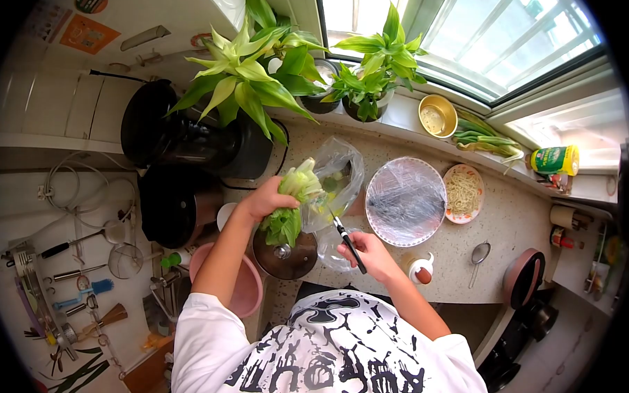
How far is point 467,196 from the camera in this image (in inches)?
23.26

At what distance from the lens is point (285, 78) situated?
26.8 cm

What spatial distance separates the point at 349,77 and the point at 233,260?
1.336ft

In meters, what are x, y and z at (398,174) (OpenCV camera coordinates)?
(0.241, -0.063, 0.582)

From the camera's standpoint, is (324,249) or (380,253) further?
(324,249)

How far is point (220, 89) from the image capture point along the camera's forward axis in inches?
9.03

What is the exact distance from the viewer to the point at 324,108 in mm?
521

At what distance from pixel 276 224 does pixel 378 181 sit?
0.34m

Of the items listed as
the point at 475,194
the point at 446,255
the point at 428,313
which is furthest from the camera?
the point at 446,255

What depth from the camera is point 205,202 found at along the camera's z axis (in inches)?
24.12

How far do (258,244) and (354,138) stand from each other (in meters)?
0.47

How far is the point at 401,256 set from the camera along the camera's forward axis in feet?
2.25

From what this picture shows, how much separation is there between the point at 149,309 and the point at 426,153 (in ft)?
4.40

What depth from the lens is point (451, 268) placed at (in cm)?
65.9

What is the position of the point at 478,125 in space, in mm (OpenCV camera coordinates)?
(473, -200, 460)

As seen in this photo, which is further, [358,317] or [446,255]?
[446,255]

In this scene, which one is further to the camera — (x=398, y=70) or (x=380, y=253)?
(x=380, y=253)

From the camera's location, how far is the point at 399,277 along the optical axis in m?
0.37

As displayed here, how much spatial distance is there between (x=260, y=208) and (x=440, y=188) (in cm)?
50.9

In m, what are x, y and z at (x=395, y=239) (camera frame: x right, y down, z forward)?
(0.239, 0.126, 0.599)

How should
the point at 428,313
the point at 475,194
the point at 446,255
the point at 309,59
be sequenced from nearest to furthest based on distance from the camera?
the point at 309,59 → the point at 428,313 → the point at 475,194 → the point at 446,255

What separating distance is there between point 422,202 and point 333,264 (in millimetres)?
328

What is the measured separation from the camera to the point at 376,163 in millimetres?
683
